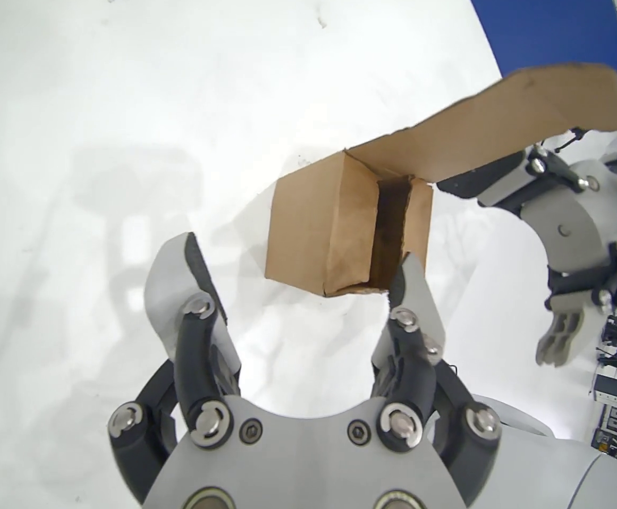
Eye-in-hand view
- Please report the distance between the lens and the surface at (426, 225). [inches]
= 6.4
- I need to know if the surface at (248, 205) is closer than 13 in to the camera.
= Yep
- depth from camera for the surface at (276, 147)
[inches]
= 7.8
- What's the range from the camera to the surface at (372, 196)? [inches]
= 6.0
- The surface at (91, 176) and the surface at (426, 225): distance? [inches]
= 8.0
- Estimate the distance from the camera to the surface at (91, 176). [inches]
= 5.4
- The surface at (229, 45): more than 10 in from the lens or not?
= Nope
